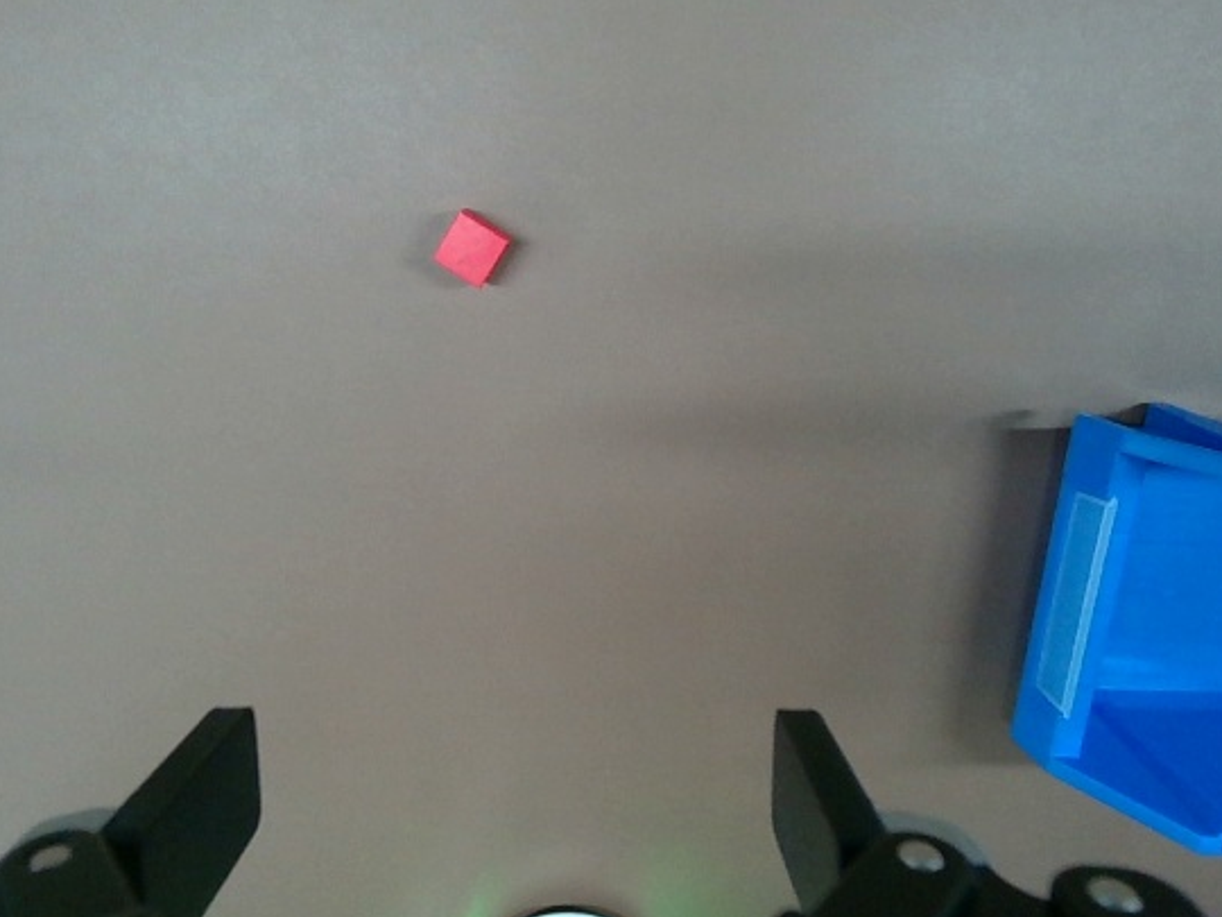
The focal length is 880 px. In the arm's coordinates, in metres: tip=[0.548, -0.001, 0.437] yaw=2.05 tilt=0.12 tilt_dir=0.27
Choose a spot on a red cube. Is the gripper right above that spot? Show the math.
Red cube: at (471, 245)
Where the gripper would land: (573, 392)
Gap right in the picture ≈ -0.060 m
Gap up in the picture ≈ 0.099 m
Picture right, in the arm's axes = (cos(yaw), sin(yaw)) = (cos(2.05), sin(2.05)) = (-0.461, 0.887)
Picture up, in the arm's axes = (-sin(yaw), cos(yaw)) = (-0.887, -0.461)
Move = gap right × picture right + gap up × picture up = -0.060 × (-0.461, 0.887) + 0.099 × (-0.887, -0.461) = (-0.060, -0.099) m
New position = tip + move = (0.548, -0.001) + (-0.060, -0.099) = (0.488, -0.100) m
Length of the move = √((-0.060)² + (-0.099)²) = 0.116 m
Lined up (within 0.02 m)? 0.116 ≥ 0.02, so no
